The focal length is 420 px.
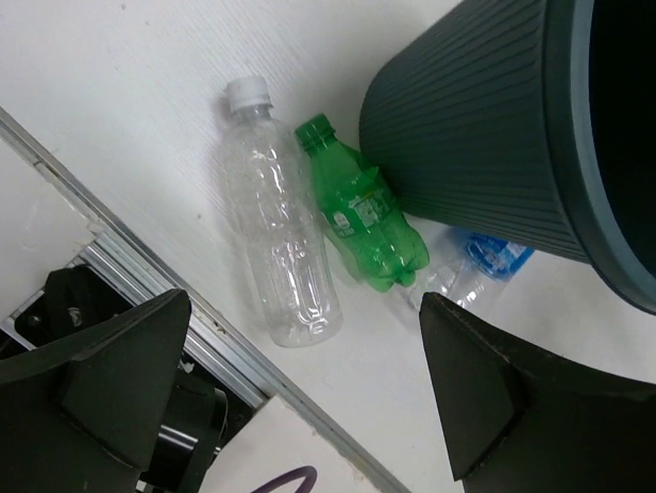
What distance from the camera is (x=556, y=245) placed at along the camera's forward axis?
208mm

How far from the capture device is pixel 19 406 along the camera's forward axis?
0.065 m

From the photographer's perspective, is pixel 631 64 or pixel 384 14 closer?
pixel 631 64

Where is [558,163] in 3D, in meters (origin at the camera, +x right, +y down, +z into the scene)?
(0.088, -0.032, 0.161)

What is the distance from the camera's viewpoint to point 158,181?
1.082ft

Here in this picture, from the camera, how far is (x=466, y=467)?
104mm

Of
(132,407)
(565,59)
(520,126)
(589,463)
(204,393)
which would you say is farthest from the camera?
(204,393)

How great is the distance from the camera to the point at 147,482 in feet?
0.680

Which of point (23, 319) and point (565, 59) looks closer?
point (565, 59)

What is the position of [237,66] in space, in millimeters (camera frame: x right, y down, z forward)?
(-74, -147, 340)

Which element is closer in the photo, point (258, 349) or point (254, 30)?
point (254, 30)

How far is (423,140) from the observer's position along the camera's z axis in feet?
0.903

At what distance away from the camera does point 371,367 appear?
1.377ft

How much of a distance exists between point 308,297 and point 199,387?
4.27 inches

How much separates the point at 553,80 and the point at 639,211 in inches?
7.70

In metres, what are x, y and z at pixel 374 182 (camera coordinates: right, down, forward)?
(0.037, -0.050, 0.332)

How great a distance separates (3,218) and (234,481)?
293 millimetres

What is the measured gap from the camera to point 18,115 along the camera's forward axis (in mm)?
292

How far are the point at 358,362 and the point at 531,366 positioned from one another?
34.5 centimetres

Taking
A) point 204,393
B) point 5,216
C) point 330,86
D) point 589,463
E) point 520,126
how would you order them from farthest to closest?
point 330,86 > point 5,216 > point 204,393 > point 520,126 > point 589,463

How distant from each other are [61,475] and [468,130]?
0.217 metres

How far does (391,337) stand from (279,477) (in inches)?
6.63

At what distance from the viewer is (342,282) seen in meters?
0.399
